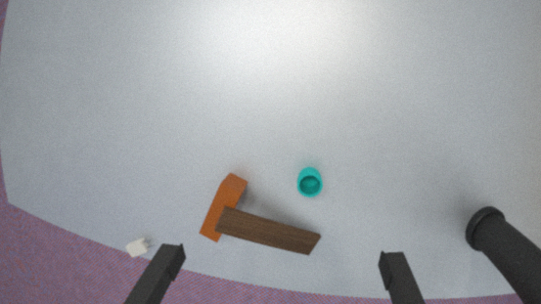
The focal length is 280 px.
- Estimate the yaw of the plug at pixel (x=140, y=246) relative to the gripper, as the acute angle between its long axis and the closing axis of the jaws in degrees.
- ~25 degrees
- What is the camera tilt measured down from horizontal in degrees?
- ~76 degrees
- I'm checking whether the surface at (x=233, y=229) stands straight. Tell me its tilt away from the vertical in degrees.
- ~70 degrees
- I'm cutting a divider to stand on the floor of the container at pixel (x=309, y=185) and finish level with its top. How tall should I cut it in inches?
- ~1.3 inches
